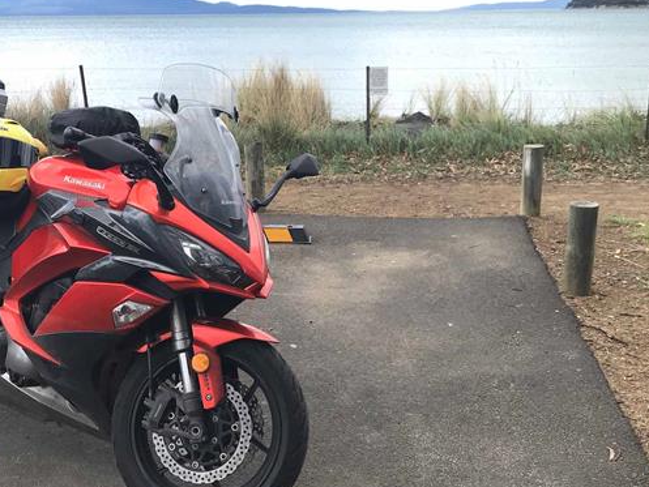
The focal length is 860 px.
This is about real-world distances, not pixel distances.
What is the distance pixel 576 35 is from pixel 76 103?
174ft

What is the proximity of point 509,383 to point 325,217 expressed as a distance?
3.61m

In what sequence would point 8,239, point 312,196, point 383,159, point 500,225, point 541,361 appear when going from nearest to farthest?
point 8,239
point 541,361
point 500,225
point 312,196
point 383,159

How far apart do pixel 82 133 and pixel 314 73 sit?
427 inches

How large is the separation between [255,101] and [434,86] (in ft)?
10.6

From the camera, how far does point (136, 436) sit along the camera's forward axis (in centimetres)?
302

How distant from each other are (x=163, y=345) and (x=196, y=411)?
258mm

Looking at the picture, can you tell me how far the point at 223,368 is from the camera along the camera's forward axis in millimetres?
2952

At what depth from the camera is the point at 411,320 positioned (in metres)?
5.13

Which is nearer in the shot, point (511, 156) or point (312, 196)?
point (312, 196)

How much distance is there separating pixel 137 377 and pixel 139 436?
8.7 inches

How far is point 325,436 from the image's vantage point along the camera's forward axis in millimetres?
3798

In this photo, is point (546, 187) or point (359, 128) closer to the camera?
point (546, 187)

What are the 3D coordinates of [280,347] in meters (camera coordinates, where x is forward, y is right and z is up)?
(4.80, -0.25, -0.58)

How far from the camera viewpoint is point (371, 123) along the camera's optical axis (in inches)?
470

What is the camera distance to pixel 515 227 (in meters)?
7.06

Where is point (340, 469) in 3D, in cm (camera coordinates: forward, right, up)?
(353, 6, -92)

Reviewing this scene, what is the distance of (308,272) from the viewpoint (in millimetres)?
6071

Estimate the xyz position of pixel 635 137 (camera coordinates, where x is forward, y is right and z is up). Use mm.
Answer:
(10458, 3794, 1293)

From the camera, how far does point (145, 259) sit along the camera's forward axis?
2832mm

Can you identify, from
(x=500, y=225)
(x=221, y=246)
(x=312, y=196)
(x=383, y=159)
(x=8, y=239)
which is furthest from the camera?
(x=383, y=159)

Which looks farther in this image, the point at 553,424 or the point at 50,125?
the point at 553,424

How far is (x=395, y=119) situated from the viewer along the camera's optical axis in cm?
1287
